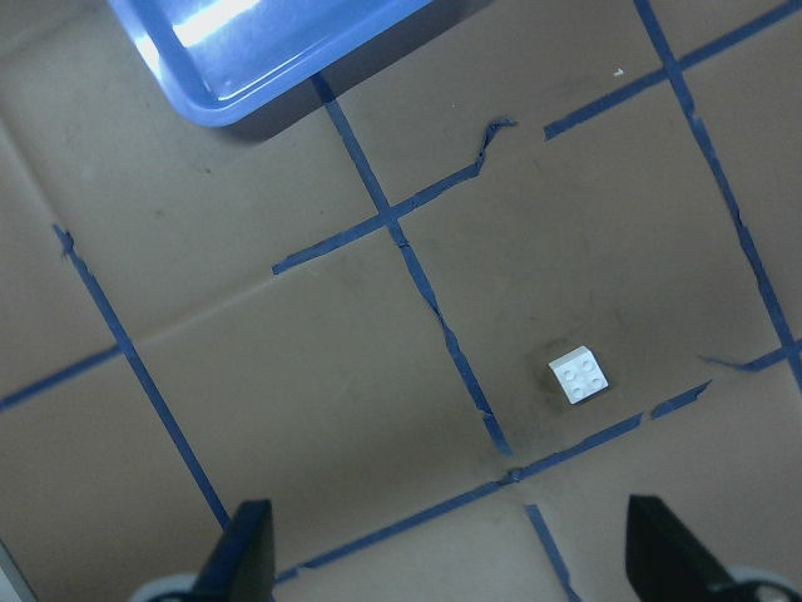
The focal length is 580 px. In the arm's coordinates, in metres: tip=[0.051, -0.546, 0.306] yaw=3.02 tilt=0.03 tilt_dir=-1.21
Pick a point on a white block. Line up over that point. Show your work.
White block: pixel (578, 370)
Where the gripper would land: (425, 340)
Offset right in the picture: about 0.117 m
Offset up in the picture: about -0.023 m
Picture right, in the arm's axes = (cos(yaw), sin(yaw)) = (cos(3.02), sin(3.02)) = (-0.993, 0.121)
Picture up, in the arm's axes = (-sin(yaw), cos(yaw)) = (-0.121, -0.993)
Move = offset right * picture right + offset up * picture up = 0.117 * (-0.993, 0.121) + (-0.023) * (-0.121, -0.993) = (-0.113, 0.037) m
New position = tip + move = (0.051, -0.546) + (-0.113, 0.037) = (-0.062, -0.509) m
Distance to move = sqrt((-0.113)^2 + 0.037^2) = 0.119 m
Lined up already (within 0.02 m)? 0.119 >= 0.02, so no
